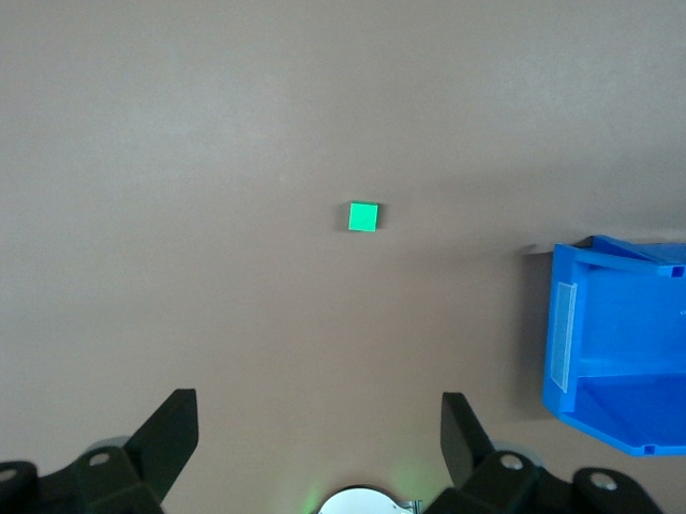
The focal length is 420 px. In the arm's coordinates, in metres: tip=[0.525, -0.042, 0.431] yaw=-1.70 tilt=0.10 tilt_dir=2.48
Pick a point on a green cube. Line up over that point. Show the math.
Green cube: pixel (363, 217)
Going straight down, the gripper lands at: (354, 255)
Offset right in the picture: about 0.014 m
Offset up in the picture: about 0.051 m
Picture right, in the arm's axes = (cos(yaw), sin(yaw)) = (cos(-1.70), sin(-1.70)) = (-0.129, -0.992)
Picture up, in the arm's axes = (-sin(yaw), cos(yaw)) = (0.992, -0.129)
Move = offset right * picture right + offset up * picture up = 0.014 * (-0.129, -0.992) + 0.051 * (0.992, -0.129) = (0.049, -0.020) m
Target = tip + move = (0.525, -0.042) + (0.049, -0.020) = (0.574, -0.062) m
Length of the move = sqrt(0.049^2 + (-0.020)^2) = 0.053 m
Lined up before the move (within 0.02 m)? 0.053 >= 0.02, so no
